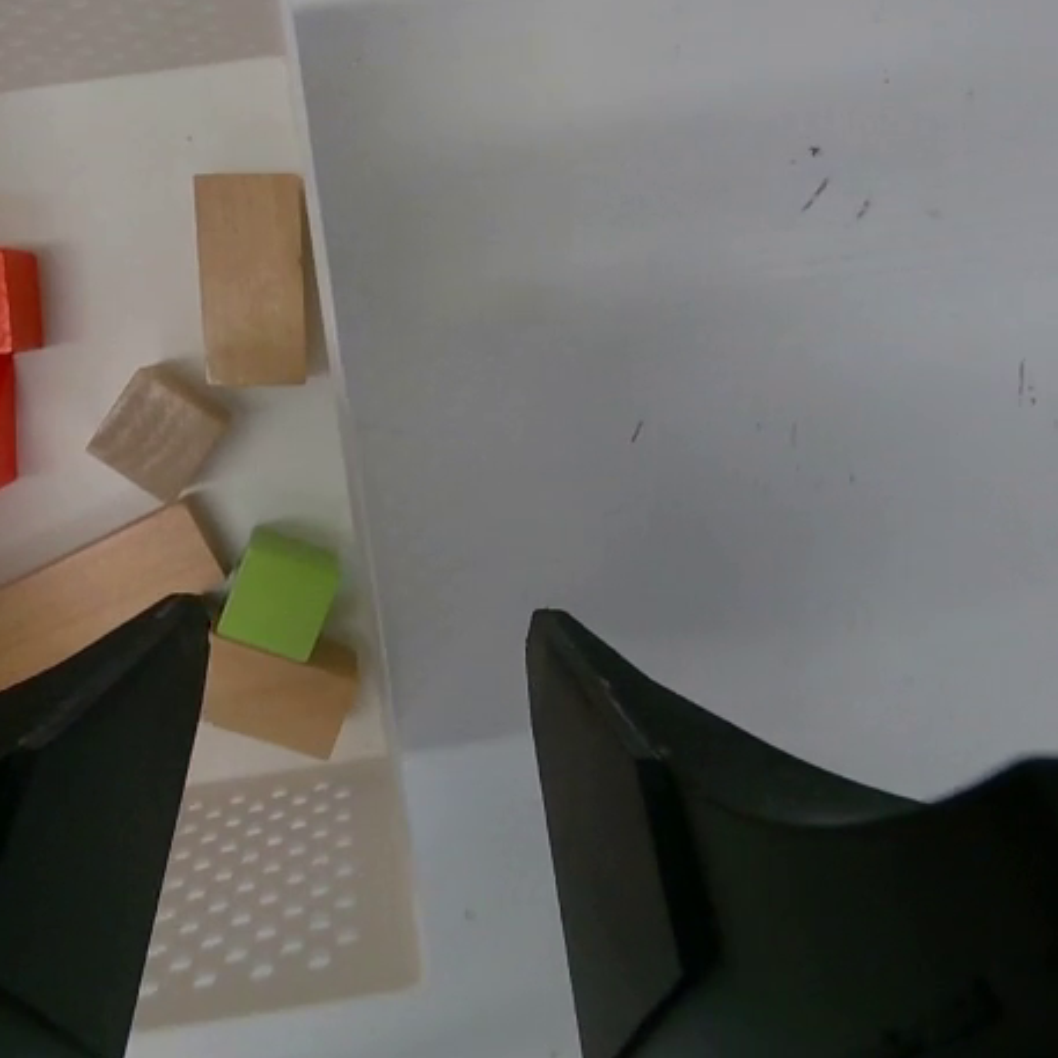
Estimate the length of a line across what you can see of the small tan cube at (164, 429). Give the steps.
Physical size ~ 2.7 cm
Opposite edges: (119, 399), (210, 459)
Size in pixels = sqrt((210 - 119)**2 + (459 - 399)**2) = 109 px
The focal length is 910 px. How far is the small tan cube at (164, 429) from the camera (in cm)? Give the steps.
Depth = focal length * physical size / size in pixels = 910 * 2.7 / 109 = 22.5 cm
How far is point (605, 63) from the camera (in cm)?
23.8
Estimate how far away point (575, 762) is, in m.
0.103
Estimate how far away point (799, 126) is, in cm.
24.5
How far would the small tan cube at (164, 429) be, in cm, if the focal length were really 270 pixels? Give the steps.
Depth = focal length * physical size / size in pixels = 270 * 2.7 / 109 = 6.7 cm
